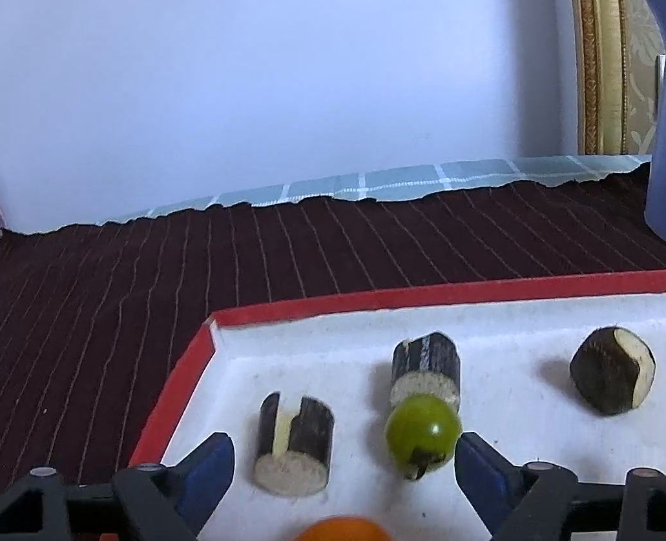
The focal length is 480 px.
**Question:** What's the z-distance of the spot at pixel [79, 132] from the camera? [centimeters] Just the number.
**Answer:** 84.2

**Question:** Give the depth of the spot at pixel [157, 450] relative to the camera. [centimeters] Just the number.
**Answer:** 19.7

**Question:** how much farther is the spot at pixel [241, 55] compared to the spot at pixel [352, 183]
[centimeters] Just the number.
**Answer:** 19.4

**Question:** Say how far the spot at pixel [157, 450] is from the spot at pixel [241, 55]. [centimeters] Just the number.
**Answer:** 70.8

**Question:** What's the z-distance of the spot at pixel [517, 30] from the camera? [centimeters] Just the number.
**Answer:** 65.6

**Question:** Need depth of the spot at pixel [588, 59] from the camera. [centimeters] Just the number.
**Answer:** 55.9

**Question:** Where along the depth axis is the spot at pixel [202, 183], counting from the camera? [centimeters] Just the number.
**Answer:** 87.0

